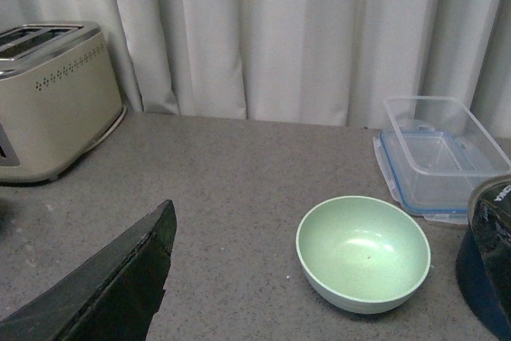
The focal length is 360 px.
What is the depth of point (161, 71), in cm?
67.2
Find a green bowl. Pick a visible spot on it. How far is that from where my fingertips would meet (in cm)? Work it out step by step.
Where the fingertips would meet: at (315, 208), depth ≈ 10.0 cm
Green bowl: at (362, 250), depth ≈ 41.8 cm
Ahead = object depth − fingertip depth = 41.8 − 10.0 = 31.8 cm
Right of the fingertips ≈ 8.0 cm
Down from the fingertips ≈ 12.0 cm
Distance = √(ahead² + right² + down²) = √(31.8² + 8.0² + 12.0²) = 34.9 cm
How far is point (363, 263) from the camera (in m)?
0.40
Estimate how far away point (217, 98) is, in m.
0.69
